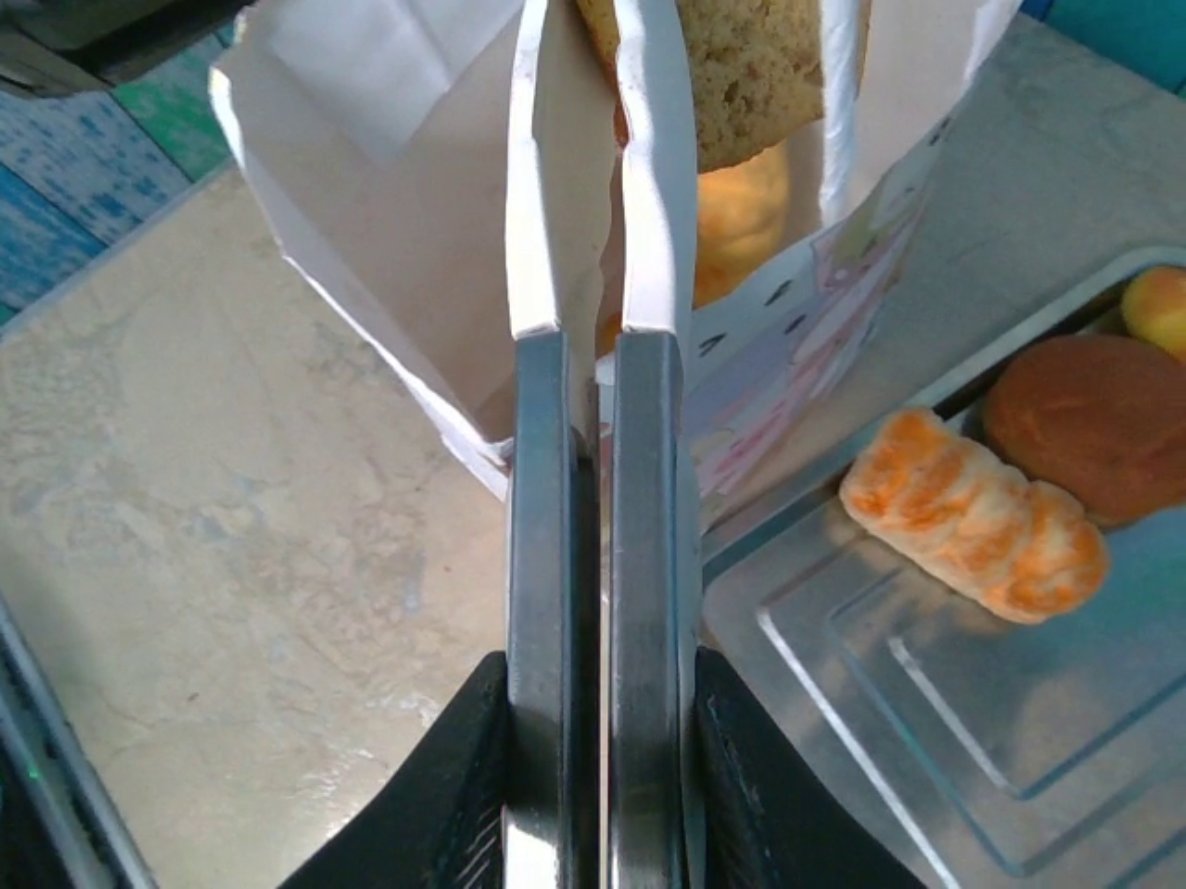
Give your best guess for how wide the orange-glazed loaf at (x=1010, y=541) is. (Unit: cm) That'd be about 6.0 centimetres.
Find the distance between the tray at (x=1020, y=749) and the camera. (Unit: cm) I'd say 32.4 centimetres.
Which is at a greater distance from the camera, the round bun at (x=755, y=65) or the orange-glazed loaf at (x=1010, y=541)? That would be the orange-glazed loaf.
